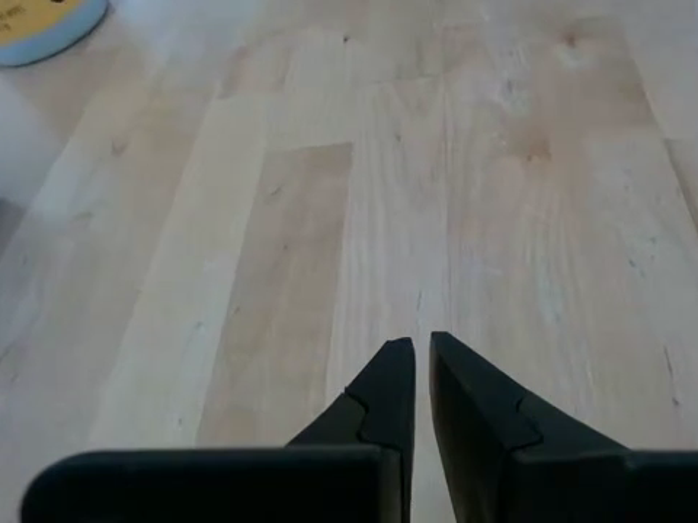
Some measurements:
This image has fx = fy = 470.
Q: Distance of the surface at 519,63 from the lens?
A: 24.1cm
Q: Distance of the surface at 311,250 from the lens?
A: 20.8cm
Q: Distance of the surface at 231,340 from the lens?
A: 19.4cm
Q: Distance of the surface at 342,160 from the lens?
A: 23.4cm
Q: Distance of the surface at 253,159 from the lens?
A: 25.0cm
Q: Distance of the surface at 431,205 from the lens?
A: 20.6cm
